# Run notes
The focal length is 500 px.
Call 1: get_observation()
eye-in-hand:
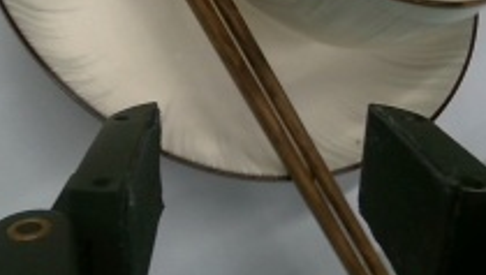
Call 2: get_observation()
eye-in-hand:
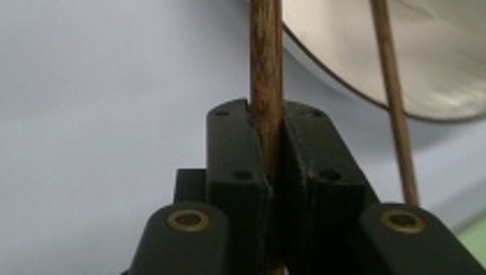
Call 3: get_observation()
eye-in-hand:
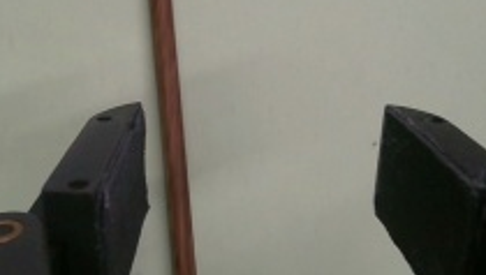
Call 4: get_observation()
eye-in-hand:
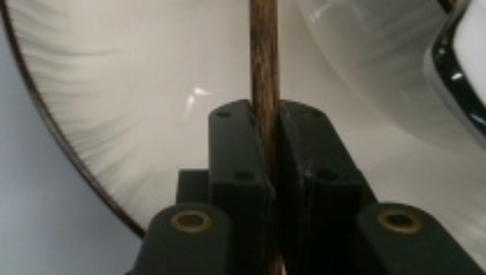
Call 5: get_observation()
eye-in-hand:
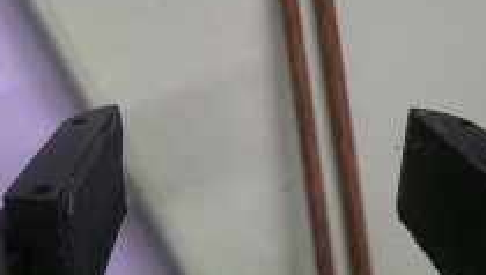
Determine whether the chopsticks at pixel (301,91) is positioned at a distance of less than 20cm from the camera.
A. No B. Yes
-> B. Yes
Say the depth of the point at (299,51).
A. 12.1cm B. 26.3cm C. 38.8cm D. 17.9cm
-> D. 17.9cm
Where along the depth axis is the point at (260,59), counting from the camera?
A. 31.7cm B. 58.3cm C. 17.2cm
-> C. 17.2cm
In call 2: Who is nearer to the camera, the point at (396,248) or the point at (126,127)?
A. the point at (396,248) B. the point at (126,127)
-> A. the point at (396,248)
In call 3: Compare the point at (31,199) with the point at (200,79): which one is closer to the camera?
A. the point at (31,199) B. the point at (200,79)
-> A. the point at (31,199)
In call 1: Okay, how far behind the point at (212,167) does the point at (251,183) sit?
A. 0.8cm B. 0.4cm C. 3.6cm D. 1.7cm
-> C. 3.6cm
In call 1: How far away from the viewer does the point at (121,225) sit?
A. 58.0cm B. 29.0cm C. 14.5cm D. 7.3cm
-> D. 7.3cm
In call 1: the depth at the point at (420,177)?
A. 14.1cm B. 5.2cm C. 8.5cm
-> C. 8.5cm
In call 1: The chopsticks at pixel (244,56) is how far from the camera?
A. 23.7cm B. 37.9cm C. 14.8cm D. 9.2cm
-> C. 14.8cm
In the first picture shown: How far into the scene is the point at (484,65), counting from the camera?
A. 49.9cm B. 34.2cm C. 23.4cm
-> C. 23.4cm
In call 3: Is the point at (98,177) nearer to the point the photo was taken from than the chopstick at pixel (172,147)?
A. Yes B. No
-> A. Yes
